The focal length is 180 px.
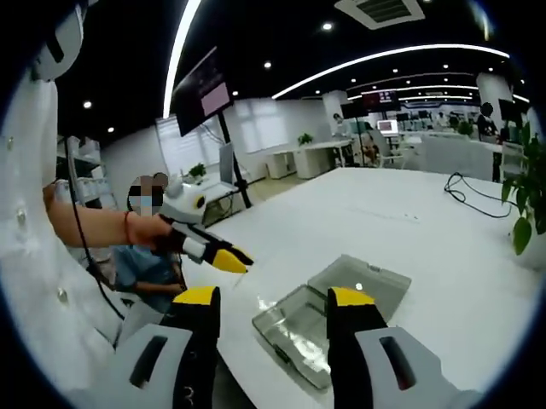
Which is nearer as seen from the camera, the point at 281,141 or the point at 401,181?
the point at 401,181

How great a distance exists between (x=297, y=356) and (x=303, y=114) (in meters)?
6.804

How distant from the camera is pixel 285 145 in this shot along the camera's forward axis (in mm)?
5704

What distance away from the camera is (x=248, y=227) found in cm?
69.7

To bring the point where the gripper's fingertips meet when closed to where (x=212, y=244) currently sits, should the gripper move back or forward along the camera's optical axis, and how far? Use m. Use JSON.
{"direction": "forward", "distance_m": 0.124}

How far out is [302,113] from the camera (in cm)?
584.2

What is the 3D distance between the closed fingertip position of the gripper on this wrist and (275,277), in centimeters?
28.5

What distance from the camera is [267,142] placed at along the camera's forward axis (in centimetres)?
541.1

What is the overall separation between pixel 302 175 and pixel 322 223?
369.3 cm

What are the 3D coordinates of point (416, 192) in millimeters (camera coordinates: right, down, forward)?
(590, -69, 572)

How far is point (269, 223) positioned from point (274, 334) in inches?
18.08

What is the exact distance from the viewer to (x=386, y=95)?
183.7cm

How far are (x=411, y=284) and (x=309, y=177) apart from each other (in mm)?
3878

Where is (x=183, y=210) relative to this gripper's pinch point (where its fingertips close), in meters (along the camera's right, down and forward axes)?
(-0.145, -0.058, 0.134)

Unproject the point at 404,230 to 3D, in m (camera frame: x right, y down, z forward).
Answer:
(0.358, 0.060, 0.397)

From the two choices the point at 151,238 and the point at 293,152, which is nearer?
the point at 151,238

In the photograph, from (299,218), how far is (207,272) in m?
0.369

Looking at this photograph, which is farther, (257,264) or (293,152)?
(293,152)

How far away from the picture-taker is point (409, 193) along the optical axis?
0.577m

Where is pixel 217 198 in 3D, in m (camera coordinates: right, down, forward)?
(-0.283, -0.053, 0.872)

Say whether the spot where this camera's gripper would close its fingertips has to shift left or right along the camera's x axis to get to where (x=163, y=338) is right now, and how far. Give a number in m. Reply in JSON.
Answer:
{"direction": "left", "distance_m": 0.048}

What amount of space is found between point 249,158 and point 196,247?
5.226m

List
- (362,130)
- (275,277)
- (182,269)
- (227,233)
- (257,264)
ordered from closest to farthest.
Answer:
(275,277), (257,264), (182,269), (227,233), (362,130)

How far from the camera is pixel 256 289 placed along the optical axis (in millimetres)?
371

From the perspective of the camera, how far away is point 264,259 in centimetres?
47.6

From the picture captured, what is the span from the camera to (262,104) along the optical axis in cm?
513.4

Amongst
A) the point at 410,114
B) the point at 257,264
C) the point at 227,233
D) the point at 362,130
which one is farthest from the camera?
the point at 410,114
